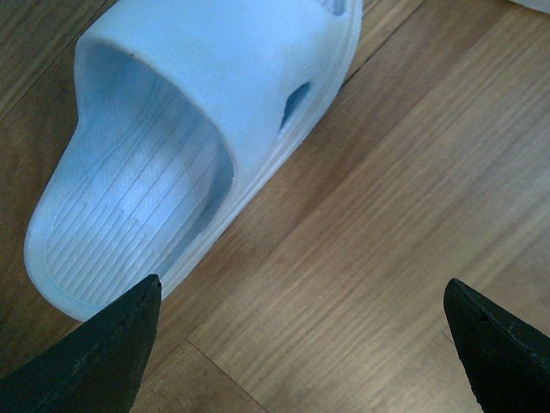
For the TCP to reach the slide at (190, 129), what translation is needed in the TCP frame? I need it in inches. Roughly is fine.
left by 2, then up by 1, then forward by 4
